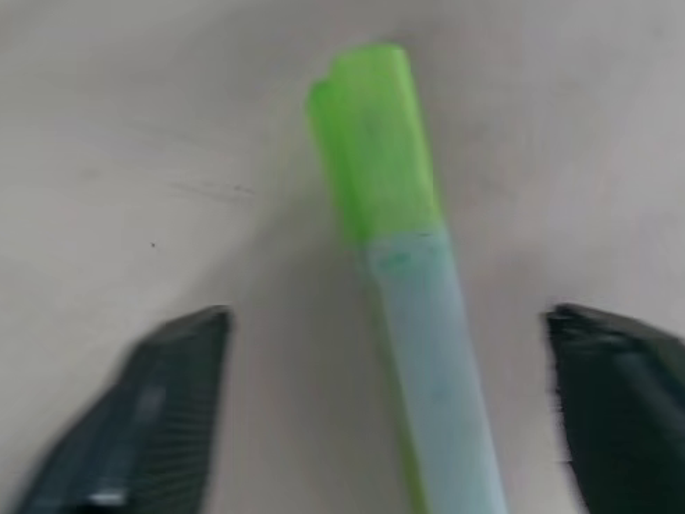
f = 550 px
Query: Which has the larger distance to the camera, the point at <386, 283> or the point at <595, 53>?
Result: the point at <595, 53>
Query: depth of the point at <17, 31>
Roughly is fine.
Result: 4 in
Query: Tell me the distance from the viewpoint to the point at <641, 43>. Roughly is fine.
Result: 5 in
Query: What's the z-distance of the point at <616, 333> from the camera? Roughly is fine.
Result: 3 in
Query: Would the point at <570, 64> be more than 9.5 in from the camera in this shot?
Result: nope
